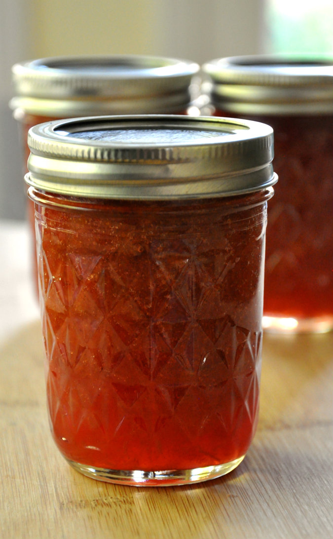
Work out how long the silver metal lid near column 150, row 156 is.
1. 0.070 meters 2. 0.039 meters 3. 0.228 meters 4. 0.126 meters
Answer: 1
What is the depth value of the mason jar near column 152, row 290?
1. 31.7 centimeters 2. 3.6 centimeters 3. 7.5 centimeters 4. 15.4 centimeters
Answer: 1
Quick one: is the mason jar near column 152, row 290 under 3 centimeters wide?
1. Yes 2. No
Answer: 2
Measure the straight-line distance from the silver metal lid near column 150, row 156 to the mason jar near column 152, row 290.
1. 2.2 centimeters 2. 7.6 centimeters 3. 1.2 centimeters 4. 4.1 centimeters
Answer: 4
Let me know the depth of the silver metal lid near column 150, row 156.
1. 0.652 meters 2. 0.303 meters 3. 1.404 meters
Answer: 2
